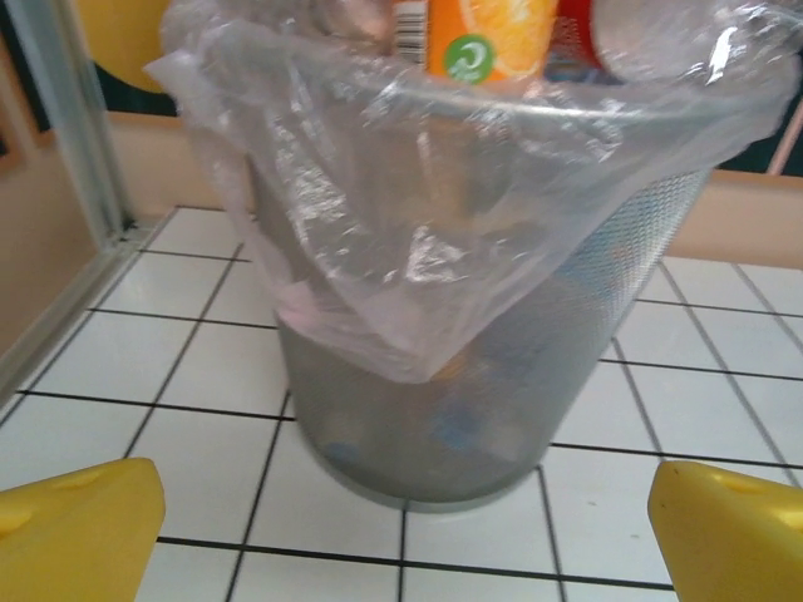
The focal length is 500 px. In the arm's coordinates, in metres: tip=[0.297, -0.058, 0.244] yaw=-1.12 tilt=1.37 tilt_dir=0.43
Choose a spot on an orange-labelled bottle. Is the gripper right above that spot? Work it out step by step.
Orange-labelled bottle: at (483, 33)
Where the gripper would land: below the picture
Gap right in the picture ≈ 0.018 m
Gap up in the picture ≈ 0.128 m
Picture right, in the arm's axes = (cos(yaw), sin(yaw)) = (cos(-1.12), sin(-1.12)) = (0.436, -0.900)
Picture up, in the arm's axes = (-sin(yaw), cos(yaw)) = (0.900, 0.436)
Move = gap right * picture right + gap up * picture up = 0.018 * (0.436, -0.900) + 0.128 * (0.900, 0.436) = (0.123, 0.040) m
New position = tip + move = (0.297, -0.058) + (0.123, 0.040) = (0.420, -0.018) m
Distance to move = sqrt(0.123^2 + 0.040^2) = 0.129 m
Lined up (within 0.02 m)? 0.129 >= 0.02, so no
